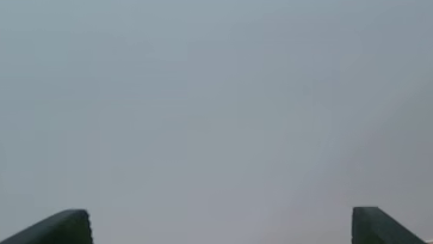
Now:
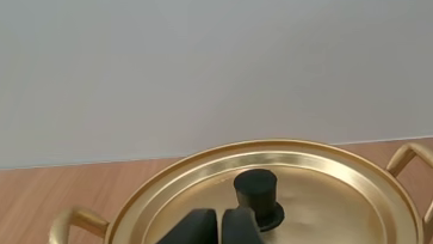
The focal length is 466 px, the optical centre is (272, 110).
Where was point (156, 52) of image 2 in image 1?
[206, 185]
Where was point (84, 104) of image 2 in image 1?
[141, 235]
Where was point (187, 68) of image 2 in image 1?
[237, 196]
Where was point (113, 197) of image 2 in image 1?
out of view
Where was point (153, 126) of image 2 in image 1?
out of view
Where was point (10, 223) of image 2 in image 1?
out of view
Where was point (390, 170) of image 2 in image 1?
out of view
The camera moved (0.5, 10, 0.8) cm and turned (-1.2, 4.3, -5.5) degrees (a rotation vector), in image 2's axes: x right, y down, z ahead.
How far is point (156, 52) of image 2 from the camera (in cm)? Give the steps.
In image 1: (206, 185)
Lens distortion: small
Without the rotation = (206, 185) rotated by (1.2, -4.3, 5.5) degrees = (164, 168)
Disparity in y = 168 − 52 = 116 px
Pixels from centre = 168 − 110 = 58 px
Depth = (focal length × move down − pixels from centre × move ahead) / disparity = (466 × 10 − 58 × 0.8) / 116 = (4660 − 46.4) / 116 = 4613.6 / 116 = 39.8 cm
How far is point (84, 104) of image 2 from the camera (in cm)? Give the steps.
In image 1: (141, 235)
Lens distortion: small
Without the rotation = (141, 235) rotated by (1.2, -4.3, 5.5) degrees = (92, 213)
Disparity in y = 213 − 104 = 109 px
Pixels from centre = 213 − 110 = 103 px
Depth = (focal length × move down − pixels from centre × move ahead) / disparity = (466 × 10 − 103 × 0.8) / 109 = (4660 − 82.4) / 109 = 4577.6 / 109 = 42.0 cm
